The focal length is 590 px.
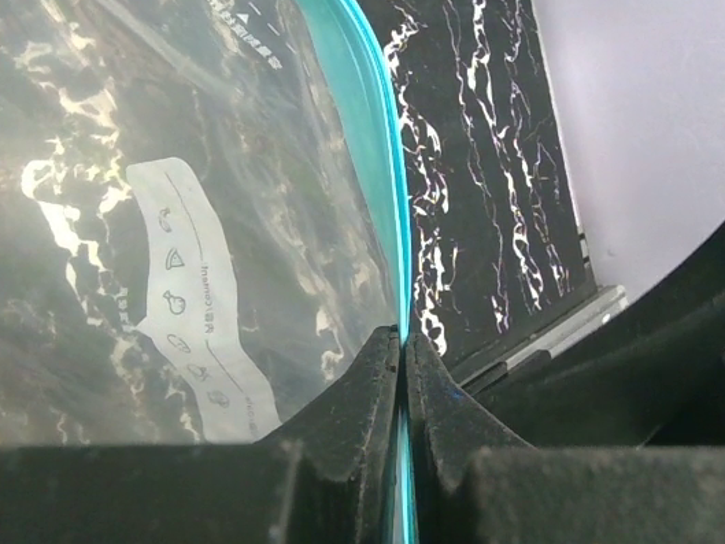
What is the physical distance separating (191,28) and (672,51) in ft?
1.639

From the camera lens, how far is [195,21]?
1.254 ft

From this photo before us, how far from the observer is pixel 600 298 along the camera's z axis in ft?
2.296

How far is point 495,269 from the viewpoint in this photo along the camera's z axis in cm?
56.7

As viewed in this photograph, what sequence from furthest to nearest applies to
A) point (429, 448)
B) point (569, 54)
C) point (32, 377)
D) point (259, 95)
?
1. point (569, 54)
2. point (259, 95)
3. point (32, 377)
4. point (429, 448)

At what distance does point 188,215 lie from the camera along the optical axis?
1.219 feet

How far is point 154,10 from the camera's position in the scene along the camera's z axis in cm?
36.6

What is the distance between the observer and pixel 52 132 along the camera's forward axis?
326 mm

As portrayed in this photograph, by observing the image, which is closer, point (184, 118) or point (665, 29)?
point (184, 118)

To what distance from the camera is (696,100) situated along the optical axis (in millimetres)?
600

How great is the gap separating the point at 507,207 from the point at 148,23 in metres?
0.364

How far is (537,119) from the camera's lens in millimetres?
635

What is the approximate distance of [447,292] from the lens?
0.521 m

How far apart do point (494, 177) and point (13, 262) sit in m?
0.415

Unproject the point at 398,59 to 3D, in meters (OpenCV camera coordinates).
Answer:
(0.031, -0.179, 0.500)

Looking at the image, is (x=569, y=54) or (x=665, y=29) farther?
(x=569, y=54)

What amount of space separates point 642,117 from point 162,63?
20.56 inches

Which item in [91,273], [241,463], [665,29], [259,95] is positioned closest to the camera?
[241,463]

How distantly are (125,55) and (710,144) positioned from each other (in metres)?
0.567

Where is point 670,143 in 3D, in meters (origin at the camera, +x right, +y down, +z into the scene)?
(0.344, -0.144, 0.632)

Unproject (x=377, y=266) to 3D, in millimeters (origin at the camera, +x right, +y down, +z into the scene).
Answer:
(13, -4, 468)

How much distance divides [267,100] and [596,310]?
473mm

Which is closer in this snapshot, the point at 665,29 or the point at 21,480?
the point at 21,480
